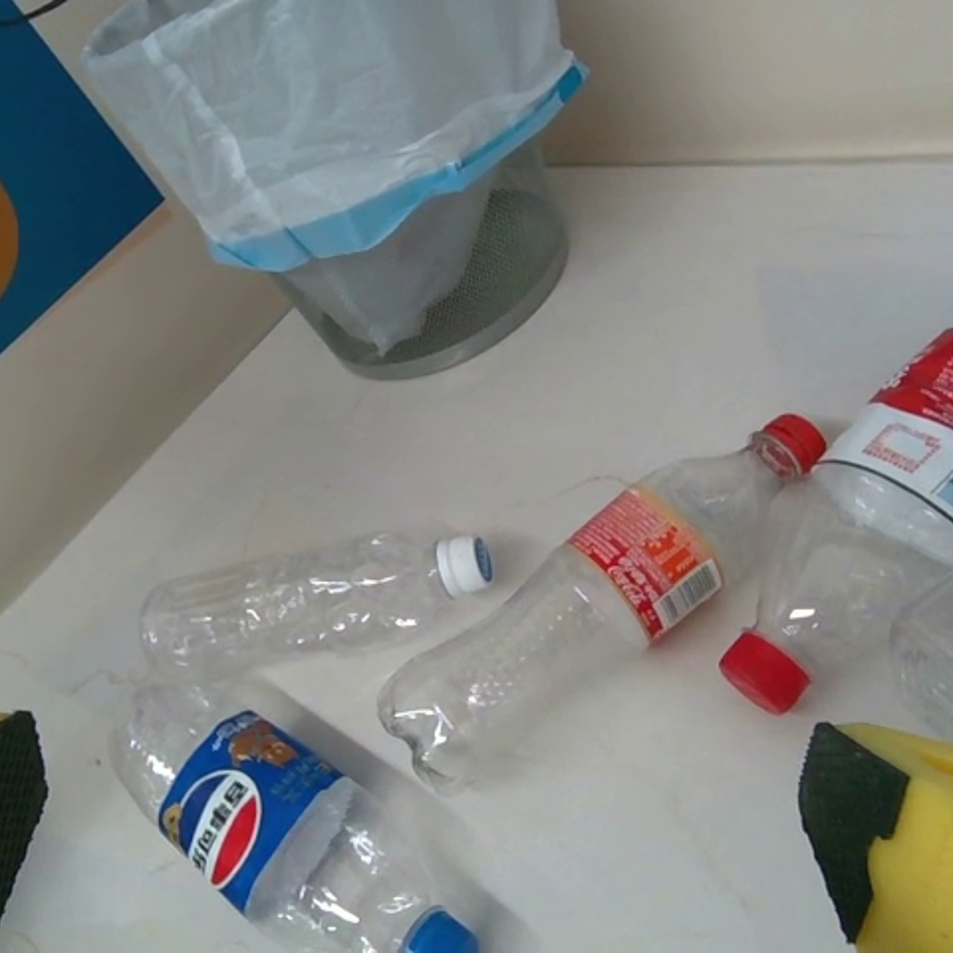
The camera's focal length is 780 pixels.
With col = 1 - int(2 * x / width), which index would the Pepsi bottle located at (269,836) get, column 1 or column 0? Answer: column 1
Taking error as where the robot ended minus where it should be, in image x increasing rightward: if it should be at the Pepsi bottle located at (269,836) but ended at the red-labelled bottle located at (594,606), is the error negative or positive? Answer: positive
